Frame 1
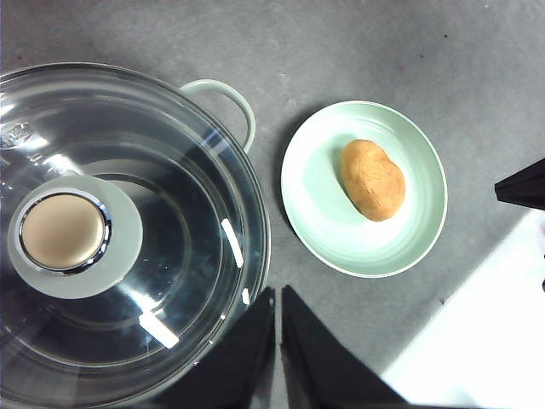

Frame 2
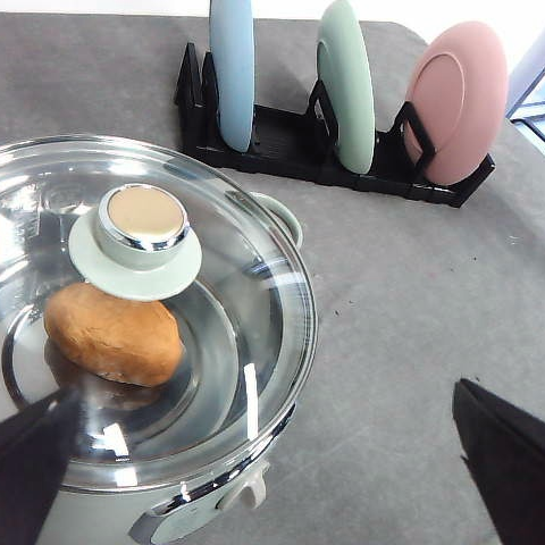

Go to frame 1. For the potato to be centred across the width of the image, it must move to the left.
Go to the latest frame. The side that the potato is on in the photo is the left.
